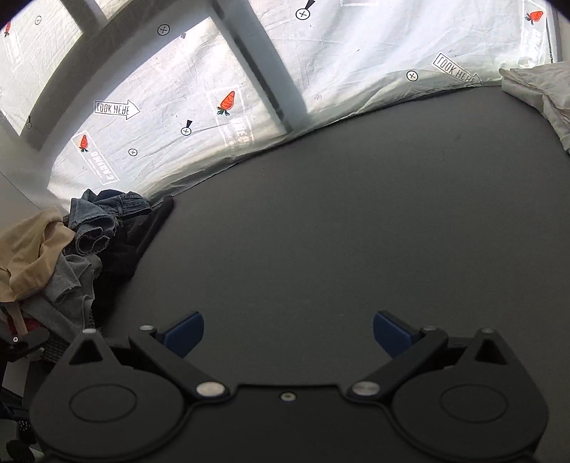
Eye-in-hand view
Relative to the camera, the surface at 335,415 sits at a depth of 47 mm.
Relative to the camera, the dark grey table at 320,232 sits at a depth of 392 mm.
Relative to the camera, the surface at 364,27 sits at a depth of 388 mm.
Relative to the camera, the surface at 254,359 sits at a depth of 313 mm.
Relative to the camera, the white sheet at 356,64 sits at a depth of 464 mm.
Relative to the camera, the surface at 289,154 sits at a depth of 565 mm.
